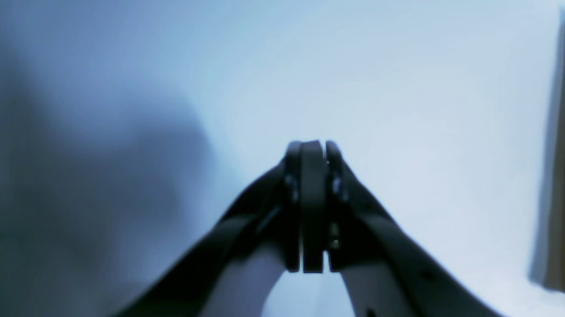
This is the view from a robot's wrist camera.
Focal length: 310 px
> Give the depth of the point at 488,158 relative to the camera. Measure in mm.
184 millimeters
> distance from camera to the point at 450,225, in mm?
177 millimeters
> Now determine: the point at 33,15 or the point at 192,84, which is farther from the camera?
The point at 33,15
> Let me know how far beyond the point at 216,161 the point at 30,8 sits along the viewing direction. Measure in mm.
67 millimeters
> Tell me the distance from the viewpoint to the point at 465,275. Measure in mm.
169 millimeters
